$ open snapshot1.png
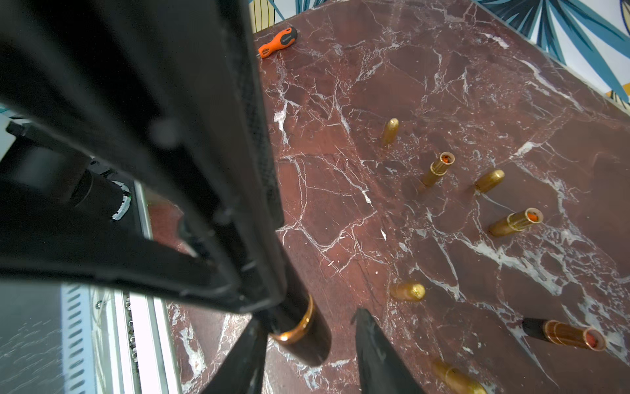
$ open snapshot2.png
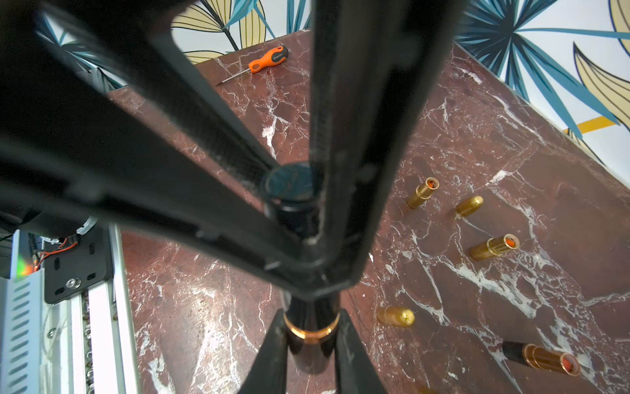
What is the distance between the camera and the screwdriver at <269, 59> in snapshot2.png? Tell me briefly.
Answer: The depth is 0.44 metres.
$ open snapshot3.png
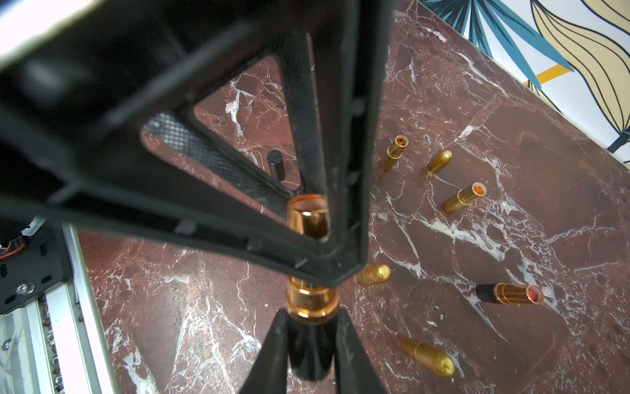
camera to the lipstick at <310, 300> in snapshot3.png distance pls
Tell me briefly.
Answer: Maybe 0.08 metres.
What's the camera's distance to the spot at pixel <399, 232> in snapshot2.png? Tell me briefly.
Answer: I'd say 0.31 metres.
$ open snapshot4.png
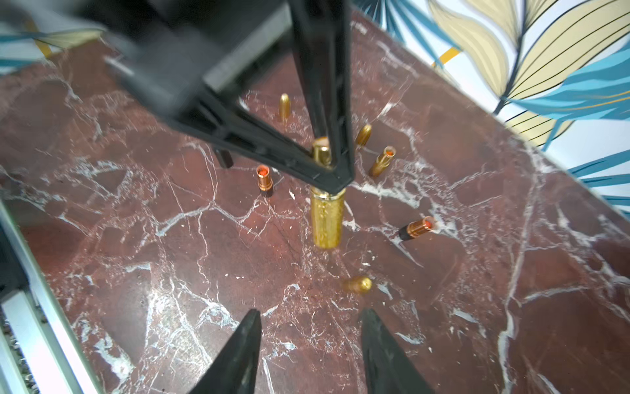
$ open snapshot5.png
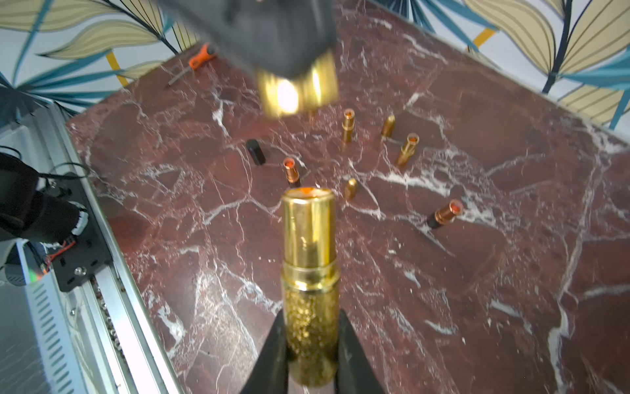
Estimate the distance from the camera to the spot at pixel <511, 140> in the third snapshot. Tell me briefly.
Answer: It's about 0.35 metres away.
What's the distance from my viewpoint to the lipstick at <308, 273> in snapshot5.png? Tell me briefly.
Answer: Roughly 0.07 metres.
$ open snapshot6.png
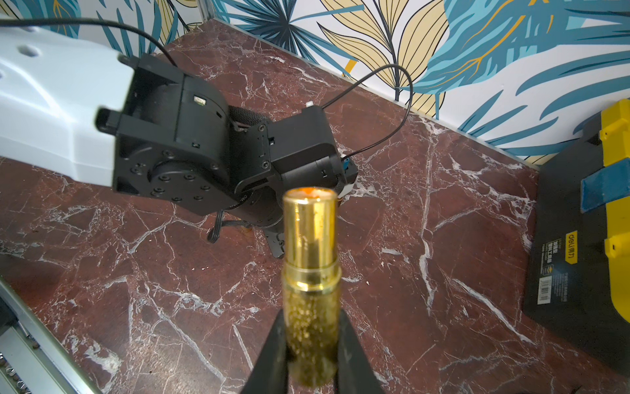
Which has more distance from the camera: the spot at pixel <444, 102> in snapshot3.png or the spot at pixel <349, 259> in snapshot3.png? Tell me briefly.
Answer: The spot at pixel <444, 102> in snapshot3.png lies farther out.
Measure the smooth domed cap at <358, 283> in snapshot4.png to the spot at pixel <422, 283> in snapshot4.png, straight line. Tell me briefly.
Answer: Roughly 0.13 metres in a straight line.
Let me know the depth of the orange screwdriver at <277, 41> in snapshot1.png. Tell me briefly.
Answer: Roughly 0.43 metres.
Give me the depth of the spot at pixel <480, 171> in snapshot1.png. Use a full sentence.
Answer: The spot at pixel <480, 171> in snapshot1.png sits about 0.32 metres away.
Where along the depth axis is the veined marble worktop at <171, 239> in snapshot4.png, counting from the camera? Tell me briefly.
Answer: Roughly 0.30 metres from the viewpoint.
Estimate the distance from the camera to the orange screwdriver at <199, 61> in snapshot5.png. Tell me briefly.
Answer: Depth: 0.49 metres.
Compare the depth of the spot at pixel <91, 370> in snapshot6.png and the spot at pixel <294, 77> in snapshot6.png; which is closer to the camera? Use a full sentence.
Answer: The closer one is the spot at pixel <91, 370> in snapshot6.png.
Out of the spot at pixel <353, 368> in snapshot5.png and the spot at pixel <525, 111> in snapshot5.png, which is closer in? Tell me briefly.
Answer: That's the spot at pixel <353, 368> in snapshot5.png.
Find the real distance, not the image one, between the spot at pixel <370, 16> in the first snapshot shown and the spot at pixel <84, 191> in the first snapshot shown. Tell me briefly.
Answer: It comes to 0.57 metres.
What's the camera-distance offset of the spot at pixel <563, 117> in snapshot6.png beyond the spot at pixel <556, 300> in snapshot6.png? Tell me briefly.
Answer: Just about 0.13 metres.
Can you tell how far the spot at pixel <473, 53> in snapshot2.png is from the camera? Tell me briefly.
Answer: Close to 0.49 metres.
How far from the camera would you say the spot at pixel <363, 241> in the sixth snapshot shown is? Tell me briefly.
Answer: Depth: 0.39 metres.
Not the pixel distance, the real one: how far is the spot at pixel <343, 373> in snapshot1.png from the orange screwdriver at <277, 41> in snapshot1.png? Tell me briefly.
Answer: Roughly 0.51 metres in a straight line.
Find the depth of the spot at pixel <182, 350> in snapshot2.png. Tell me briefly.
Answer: Looks like 0.25 metres.
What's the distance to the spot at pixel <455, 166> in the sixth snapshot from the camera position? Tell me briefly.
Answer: It's 0.48 metres away.
